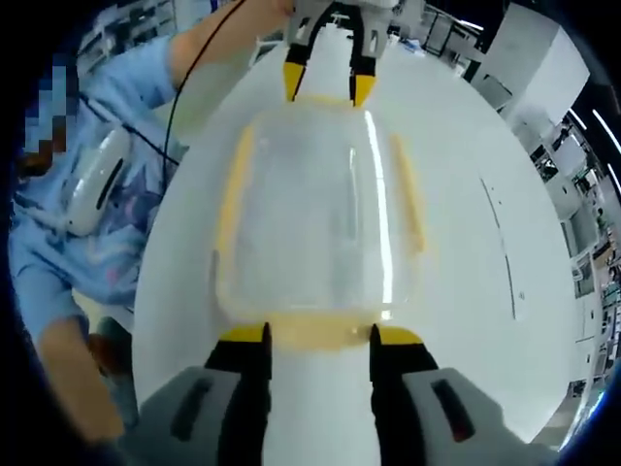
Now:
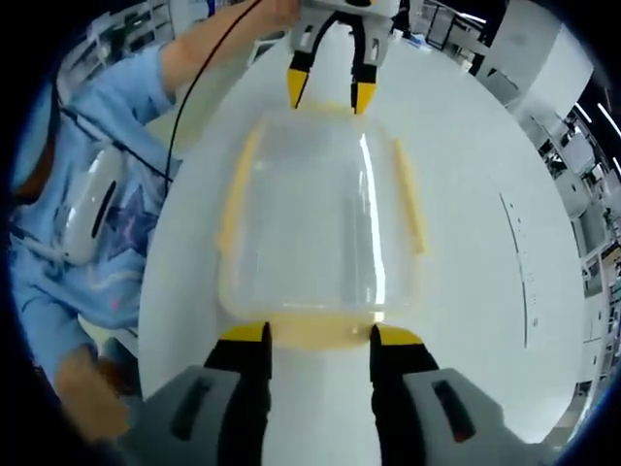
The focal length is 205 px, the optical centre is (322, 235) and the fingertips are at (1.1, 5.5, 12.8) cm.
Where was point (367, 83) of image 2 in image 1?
[365, 76]
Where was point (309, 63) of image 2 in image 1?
[305, 56]
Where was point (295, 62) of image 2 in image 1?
[291, 55]
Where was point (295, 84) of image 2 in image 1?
[291, 77]
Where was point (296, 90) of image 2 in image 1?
[293, 83]
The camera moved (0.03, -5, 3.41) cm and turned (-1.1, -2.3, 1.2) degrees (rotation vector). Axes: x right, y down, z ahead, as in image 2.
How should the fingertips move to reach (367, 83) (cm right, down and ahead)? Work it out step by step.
Same point in image 1: (365, 76)
Lens distortion: too large to triangulate
Depth ~ 16.3 cm
Right of the camera ~ 4.6 cm
Down from the camera ~ -15.5 cm
From the fingertips = (right, down, depth) - fingertips = (4.6, -15.5, 16.3) - (1.1, 5.5, 12.8) = (3.5, -21.0, 3.5) cm
Between the fingers? no
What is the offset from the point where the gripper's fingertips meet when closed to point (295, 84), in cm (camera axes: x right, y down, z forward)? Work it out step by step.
Same point in image 1: (291, 77)
Lens distortion: too large to triangulate
Depth ~ 16.2 cm
Right of the camera ~ -2.7 cm
Down from the camera ~ -15.1 cm
From the fingertips = (right, down, depth) - fingertips = (-2.7, -15.1, 16.2) - (1.1, 5.5, 12.8) = (-3.8, -20.6, 3.4) cm
Between the fingers? no
